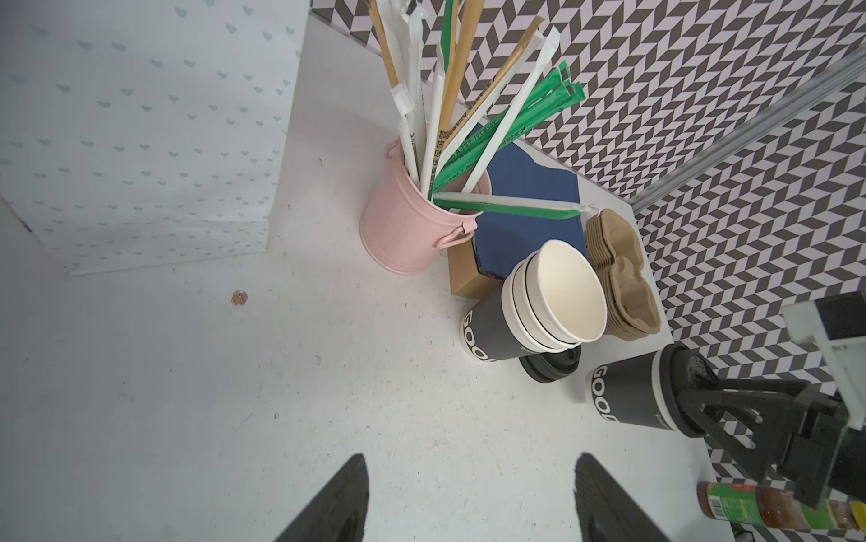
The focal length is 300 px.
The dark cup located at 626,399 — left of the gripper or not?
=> No
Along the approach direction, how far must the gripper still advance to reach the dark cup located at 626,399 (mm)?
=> Approximately 191 mm
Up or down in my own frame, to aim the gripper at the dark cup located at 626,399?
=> Down
